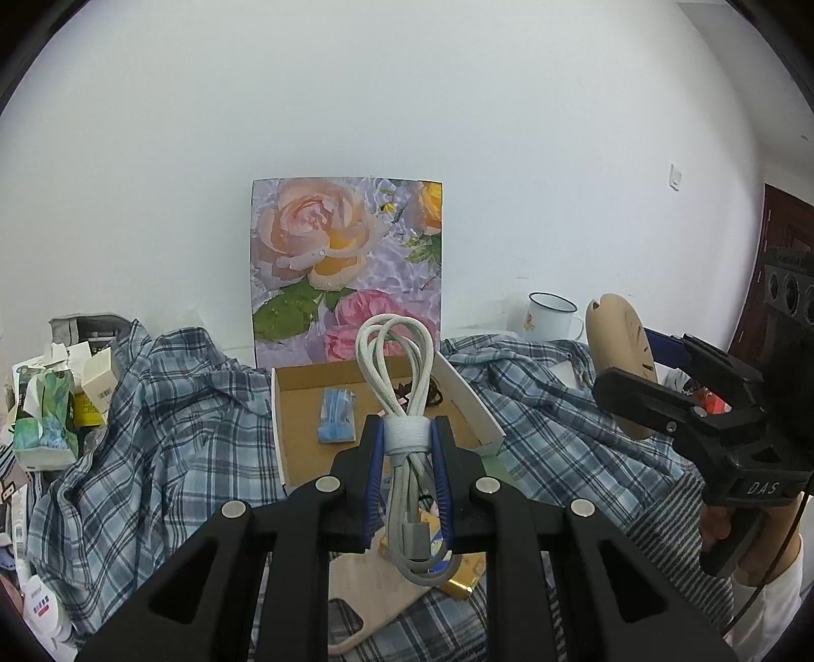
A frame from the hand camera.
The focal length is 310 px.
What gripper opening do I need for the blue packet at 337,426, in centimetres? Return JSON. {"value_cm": 3.8}
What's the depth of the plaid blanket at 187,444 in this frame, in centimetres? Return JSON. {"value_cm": 29.2}
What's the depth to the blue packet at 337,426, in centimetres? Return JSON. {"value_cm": 33.3}
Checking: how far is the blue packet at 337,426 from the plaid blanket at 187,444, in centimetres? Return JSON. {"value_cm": 19.1}
